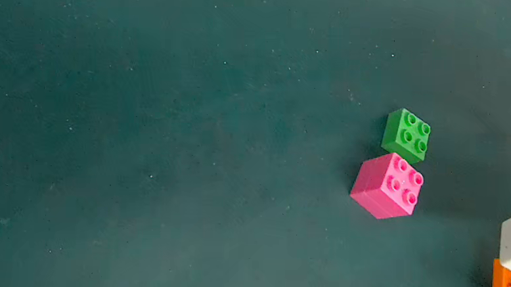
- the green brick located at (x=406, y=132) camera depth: 35.8 centimeters
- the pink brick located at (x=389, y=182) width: 4.7 centimeters
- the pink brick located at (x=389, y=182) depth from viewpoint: 31.3 centimeters
